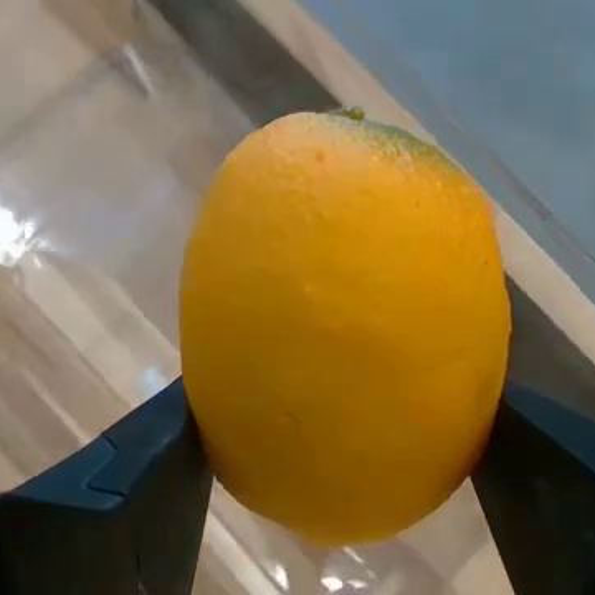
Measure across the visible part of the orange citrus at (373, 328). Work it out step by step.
True span ≈ 5.1 cm
Edges: (180, 328), (511, 328)
Span in pixels = 511 - 180 = 331 px
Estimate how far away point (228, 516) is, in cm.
18.8
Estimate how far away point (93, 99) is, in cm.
20.6
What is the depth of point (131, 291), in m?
0.197
